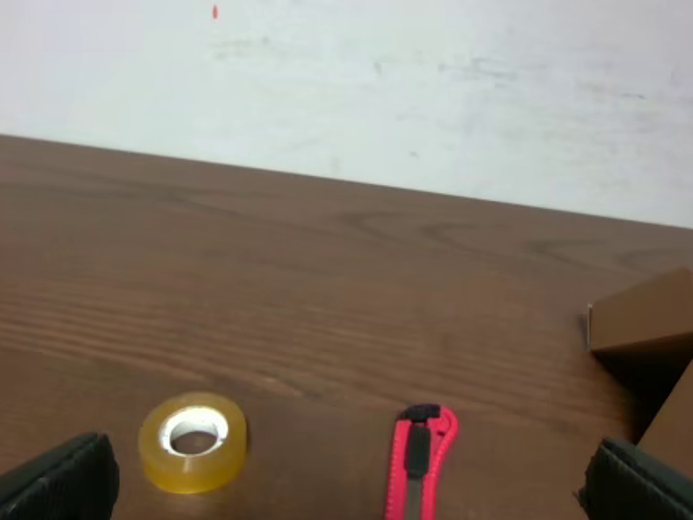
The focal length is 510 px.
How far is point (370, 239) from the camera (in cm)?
50.6
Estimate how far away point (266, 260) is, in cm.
45.9
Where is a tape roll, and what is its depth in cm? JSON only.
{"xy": [195, 410], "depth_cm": 28.8}
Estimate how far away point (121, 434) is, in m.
0.29
